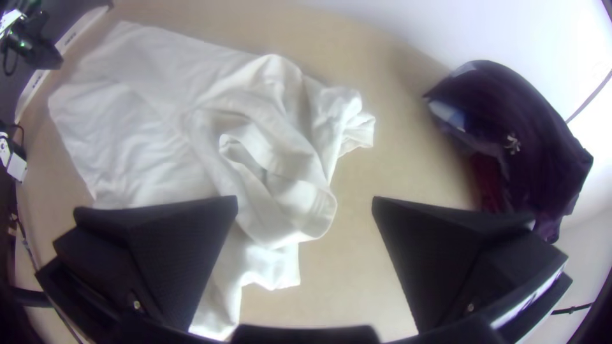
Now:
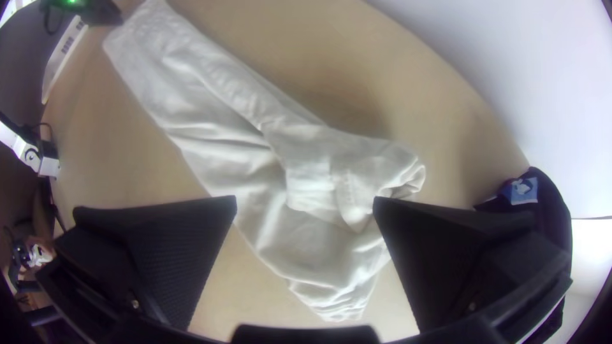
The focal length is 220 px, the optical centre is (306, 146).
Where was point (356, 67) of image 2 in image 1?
[288, 31]
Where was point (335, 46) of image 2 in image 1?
[271, 23]
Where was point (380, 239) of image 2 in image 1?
[335, 102]
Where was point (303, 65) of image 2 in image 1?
[248, 35]
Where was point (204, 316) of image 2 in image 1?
hidden
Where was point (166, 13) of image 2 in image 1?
[138, 27]
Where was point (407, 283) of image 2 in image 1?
on the gripper
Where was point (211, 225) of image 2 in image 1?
on the gripper
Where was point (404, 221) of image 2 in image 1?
on the gripper
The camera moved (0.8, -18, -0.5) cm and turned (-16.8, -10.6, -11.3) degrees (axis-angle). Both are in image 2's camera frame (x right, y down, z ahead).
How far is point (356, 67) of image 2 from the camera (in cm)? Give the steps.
Match in image 1: (288, 31)
Lens distortion: too large to triangulate
Depth ≈ 27.0 cm
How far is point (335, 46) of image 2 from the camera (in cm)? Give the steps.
Match in image 1: (271, 23)
Lens distortion: too large to triangulate
Depth ≈ 27.5 cm
